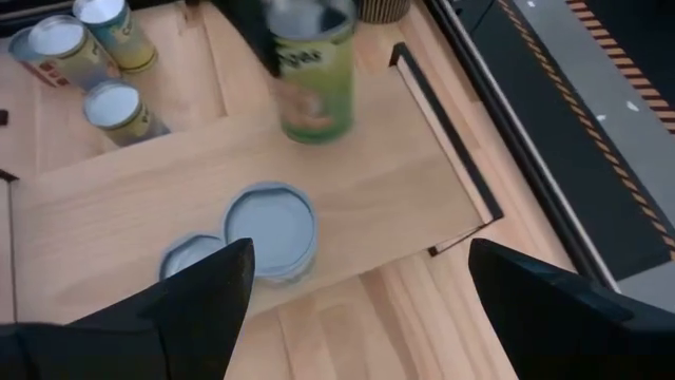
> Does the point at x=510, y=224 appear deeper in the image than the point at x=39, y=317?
Yep.
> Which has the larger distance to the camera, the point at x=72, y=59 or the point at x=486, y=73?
The point at x=486, y=73.
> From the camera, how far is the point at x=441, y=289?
43.6 centimetres.
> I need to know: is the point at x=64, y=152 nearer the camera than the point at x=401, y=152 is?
Nope.
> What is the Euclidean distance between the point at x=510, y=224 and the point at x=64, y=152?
64.3 centimetres.
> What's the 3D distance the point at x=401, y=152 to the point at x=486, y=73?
30.7 centimetres.
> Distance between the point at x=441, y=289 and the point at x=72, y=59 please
57.3 centimetres.
